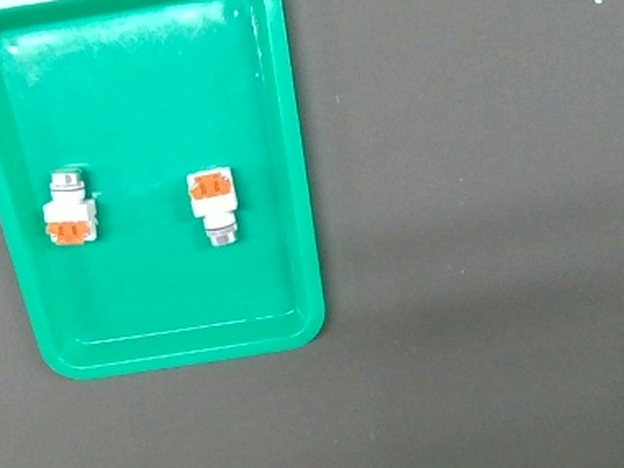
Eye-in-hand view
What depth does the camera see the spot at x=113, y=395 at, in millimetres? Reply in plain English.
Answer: The estimated depth of the spot at x=113, y=395 from the camera is 609 millimetres.
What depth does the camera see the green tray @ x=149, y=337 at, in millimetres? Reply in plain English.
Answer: The estimated depth of the green tray @ x=149, y=337 from the camera is 592 millimetres.
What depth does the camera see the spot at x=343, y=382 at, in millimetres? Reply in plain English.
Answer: The estimated depth of the spot at x=343, y=382 from the camera is 620 millimetres.
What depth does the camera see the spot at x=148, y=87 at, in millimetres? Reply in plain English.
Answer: The estimated depth of the spot at x=148, y=87 from the camera is 543 millimetres.
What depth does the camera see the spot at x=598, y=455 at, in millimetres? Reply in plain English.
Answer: The estimated depth of the spot at x=598, y=455 from the camera is 660 millimetres.
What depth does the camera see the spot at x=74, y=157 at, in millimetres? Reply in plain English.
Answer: The estimated depth of the spot at x=74, y=157 from the camera is 553 millimetres.
